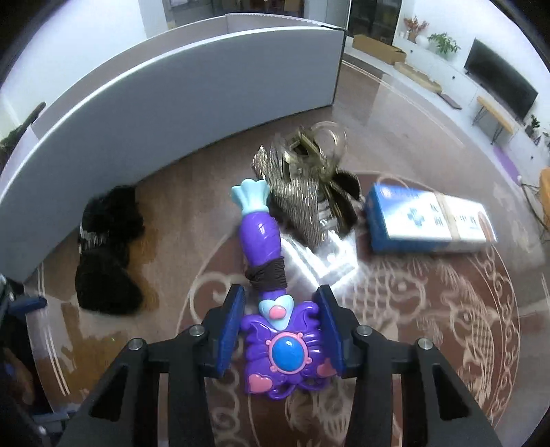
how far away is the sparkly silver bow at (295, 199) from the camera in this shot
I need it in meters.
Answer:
I'd estimate 0.125 meters.
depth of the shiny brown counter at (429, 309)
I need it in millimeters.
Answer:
122 millimeters or so.
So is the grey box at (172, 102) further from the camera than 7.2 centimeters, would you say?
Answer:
yep
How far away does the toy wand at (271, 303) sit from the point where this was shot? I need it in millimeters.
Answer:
104 millimeters or so.
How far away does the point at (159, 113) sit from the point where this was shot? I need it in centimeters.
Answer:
13.2 centimeters from the camera.
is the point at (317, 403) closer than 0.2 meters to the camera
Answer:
yep
